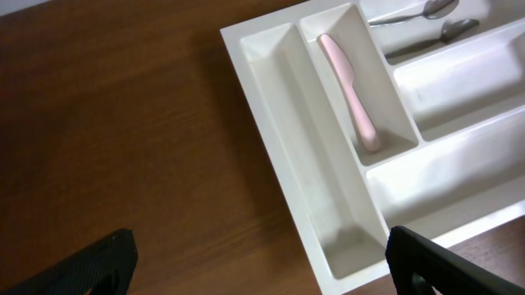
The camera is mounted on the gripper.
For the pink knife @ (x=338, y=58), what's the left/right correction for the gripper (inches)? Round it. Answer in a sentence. The TCP must translate sideways to align with the pink knife @ (x=338, y=58), by 4 inches to the right.
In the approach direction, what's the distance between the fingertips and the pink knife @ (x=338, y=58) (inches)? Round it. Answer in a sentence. Depth-wise, along the approach, the pink knife @ (x=338, y=58) lies in front of the fingers by 12 inches.
